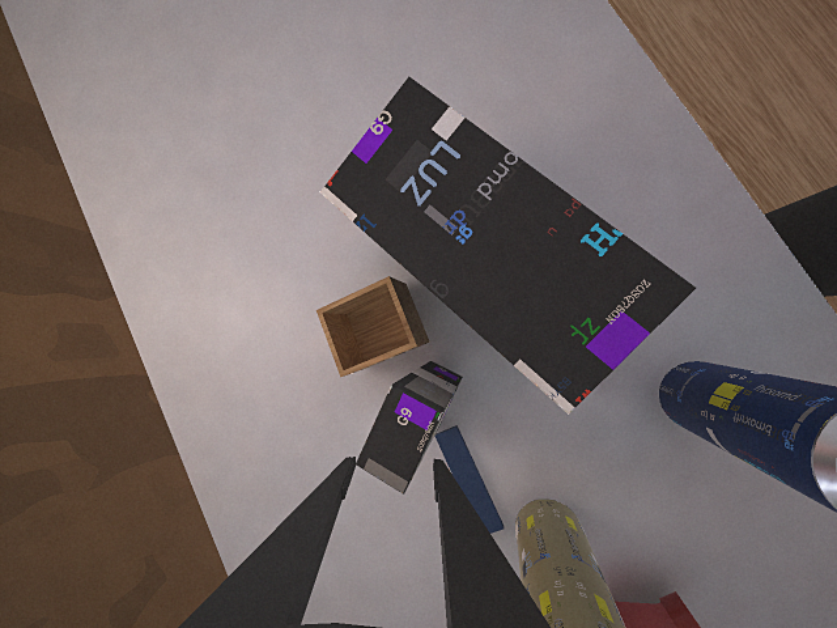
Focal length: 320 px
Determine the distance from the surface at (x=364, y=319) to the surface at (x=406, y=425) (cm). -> 14.9 centimetres
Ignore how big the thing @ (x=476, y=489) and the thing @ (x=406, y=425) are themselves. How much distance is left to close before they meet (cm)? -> 0.4 centimetres
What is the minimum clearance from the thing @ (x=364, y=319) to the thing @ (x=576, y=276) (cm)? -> 1.7 centimetres
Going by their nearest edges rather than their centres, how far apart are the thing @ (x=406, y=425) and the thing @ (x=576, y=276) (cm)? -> 4.5 centimetres
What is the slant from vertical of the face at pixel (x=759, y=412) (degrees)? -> 0°
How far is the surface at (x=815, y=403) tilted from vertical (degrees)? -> 0°
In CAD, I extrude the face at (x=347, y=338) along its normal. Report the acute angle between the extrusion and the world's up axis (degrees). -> 90°
